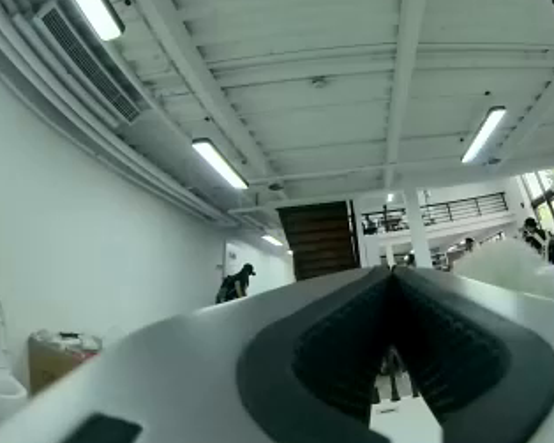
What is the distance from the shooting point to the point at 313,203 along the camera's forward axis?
189.99 inches

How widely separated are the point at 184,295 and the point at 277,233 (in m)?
2.704

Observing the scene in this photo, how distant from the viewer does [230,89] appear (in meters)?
2.397

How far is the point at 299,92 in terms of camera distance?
2.351 metres

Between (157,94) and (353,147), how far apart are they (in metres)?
2.334

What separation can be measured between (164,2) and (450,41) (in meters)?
2.212

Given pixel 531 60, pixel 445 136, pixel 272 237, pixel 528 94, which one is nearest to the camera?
pixel 531 60

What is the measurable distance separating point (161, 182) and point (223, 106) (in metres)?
1.677

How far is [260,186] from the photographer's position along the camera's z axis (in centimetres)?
448.7

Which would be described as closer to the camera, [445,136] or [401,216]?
[445,136]

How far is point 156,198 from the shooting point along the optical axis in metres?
4.161

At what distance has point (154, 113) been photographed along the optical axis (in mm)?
2869

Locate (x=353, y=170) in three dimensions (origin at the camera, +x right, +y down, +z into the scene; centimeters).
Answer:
(109.6, -72.5, 379.3)

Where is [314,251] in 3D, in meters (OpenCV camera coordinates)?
(0.770, 0.643, 5.840)

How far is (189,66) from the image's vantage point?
6.256ft

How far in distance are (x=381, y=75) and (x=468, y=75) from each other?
0.903 m

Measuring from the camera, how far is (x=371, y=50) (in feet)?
5.697

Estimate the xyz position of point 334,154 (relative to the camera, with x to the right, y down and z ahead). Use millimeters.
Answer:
(736, -879, 3476)

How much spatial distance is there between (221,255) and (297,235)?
159.5cm

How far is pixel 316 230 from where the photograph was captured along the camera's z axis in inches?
217.71

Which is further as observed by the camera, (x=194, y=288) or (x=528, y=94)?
(x=194, y=288)

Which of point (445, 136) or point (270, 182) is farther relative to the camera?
point (270, 182)

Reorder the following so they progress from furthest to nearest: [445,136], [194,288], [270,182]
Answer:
[194,288] > [270,182] > [445,136]
